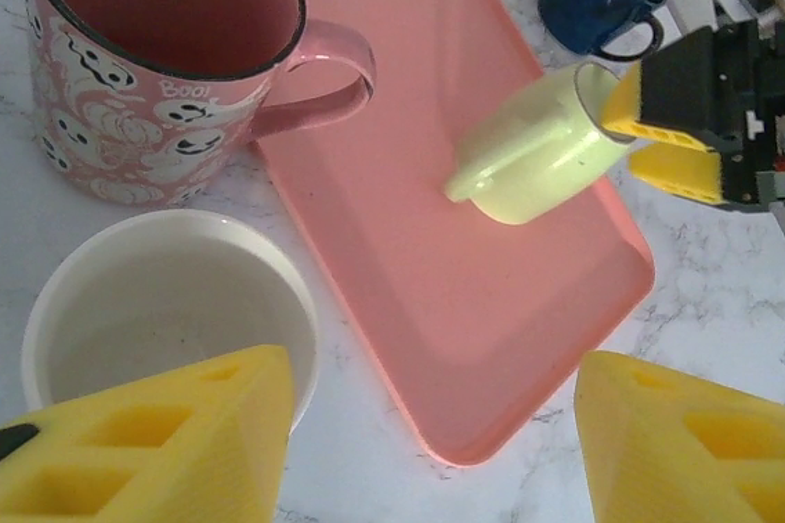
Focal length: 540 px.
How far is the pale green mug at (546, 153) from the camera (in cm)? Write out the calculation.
True span ≈ 7.2 cm
Edges: (506, 103), (577, 192)
Apparent span = √((577 − 506)² + (192 − 103)²) = 114 px
Distance from the camera = focal length × true span ÷ apparent span = 540 × 7.2 ÷ 114 = 34.1 cm
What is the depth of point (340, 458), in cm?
26.5
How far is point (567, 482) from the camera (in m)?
0.332
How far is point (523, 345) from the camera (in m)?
0.351
